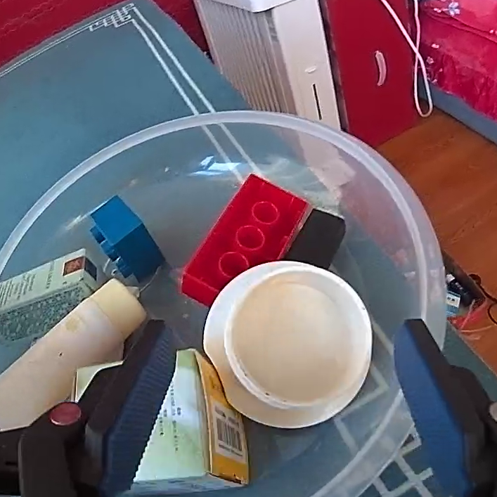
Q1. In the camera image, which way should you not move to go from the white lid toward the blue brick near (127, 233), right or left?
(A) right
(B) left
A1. A

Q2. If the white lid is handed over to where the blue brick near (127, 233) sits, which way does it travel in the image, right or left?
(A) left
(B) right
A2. A

